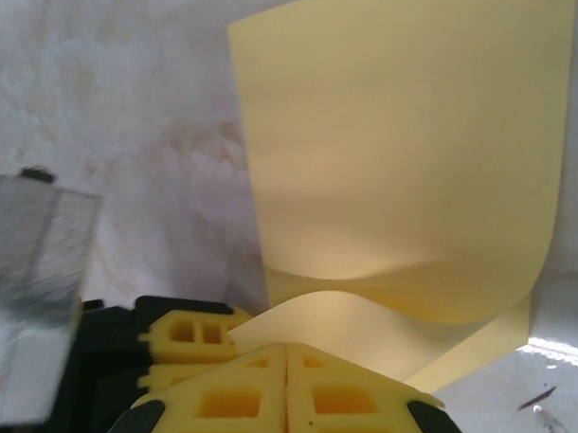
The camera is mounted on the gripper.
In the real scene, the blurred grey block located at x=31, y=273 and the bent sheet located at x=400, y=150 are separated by 9.5 cm, point to point.
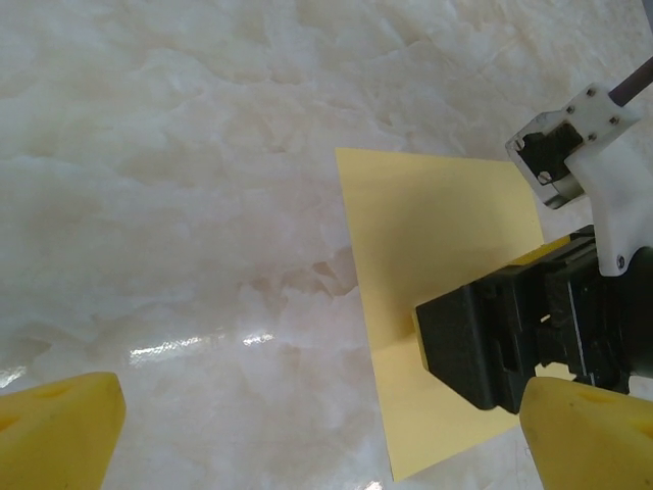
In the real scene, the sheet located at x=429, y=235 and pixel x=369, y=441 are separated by 13.0 cm, point to point.
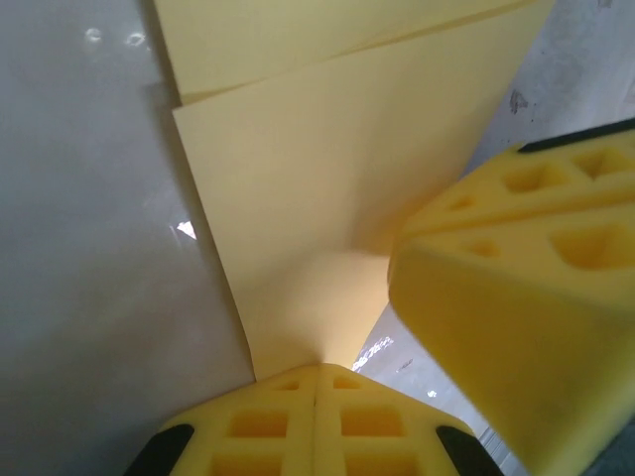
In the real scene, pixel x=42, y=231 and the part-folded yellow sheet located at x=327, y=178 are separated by 4.4 cm, point to point.
